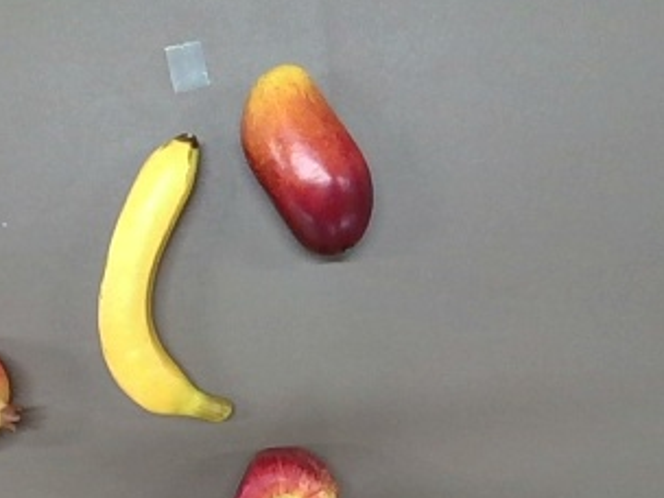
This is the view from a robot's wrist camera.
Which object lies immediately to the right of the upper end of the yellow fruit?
The red and orange mango-like fruit
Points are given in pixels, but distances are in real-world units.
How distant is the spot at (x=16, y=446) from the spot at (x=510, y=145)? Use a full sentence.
The Euclidean distance from the spot at (x=510, y=145) to the spot at (x=16, y=446) measures 39.7 centimeters.
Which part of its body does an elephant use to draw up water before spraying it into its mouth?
An elephant uses its trunk to draw up water.
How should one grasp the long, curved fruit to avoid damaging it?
Gently, around its middle, without squeezing
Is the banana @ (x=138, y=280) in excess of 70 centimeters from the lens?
No
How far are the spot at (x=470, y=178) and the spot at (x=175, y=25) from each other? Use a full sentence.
The estimated distance from the spot at (x=175, y=25) to the spot at (x=470, y=178) is 21.9 centimeters.
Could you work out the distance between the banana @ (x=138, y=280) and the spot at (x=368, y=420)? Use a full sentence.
A string stretched from the banana @ (x=138, y=280) to the spot at (x=368, y=420) would measure 18.5 centimeters.
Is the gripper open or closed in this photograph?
The gripper is not visible in the photograph, so its state cannot be determined.
